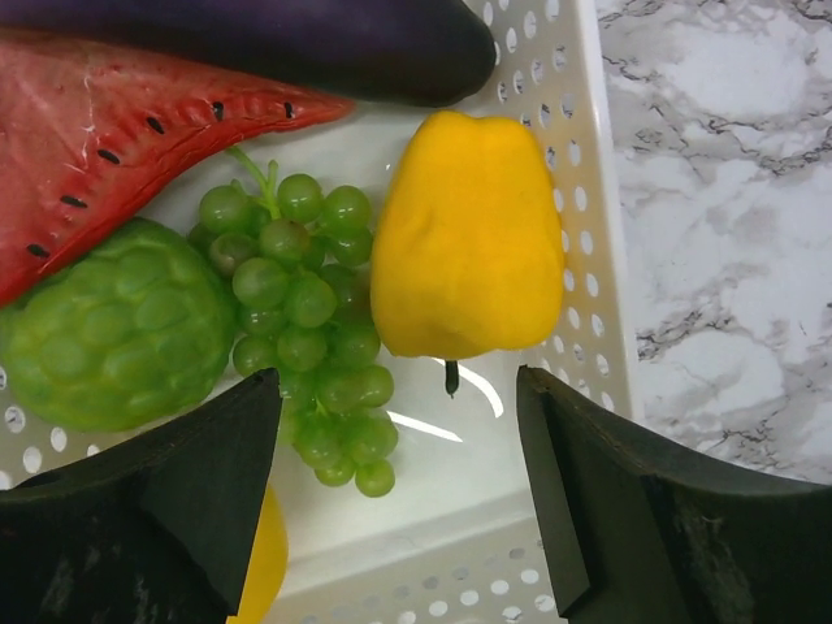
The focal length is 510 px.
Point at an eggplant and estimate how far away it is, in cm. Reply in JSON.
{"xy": [417, 52], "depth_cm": 16.8}
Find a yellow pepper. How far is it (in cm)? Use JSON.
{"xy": [466, 269], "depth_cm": 16.6}
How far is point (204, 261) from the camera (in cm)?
17.5
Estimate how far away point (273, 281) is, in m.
0.18
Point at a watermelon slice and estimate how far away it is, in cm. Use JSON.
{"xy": [102, 122], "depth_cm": 15.4}
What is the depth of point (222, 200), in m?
0.18
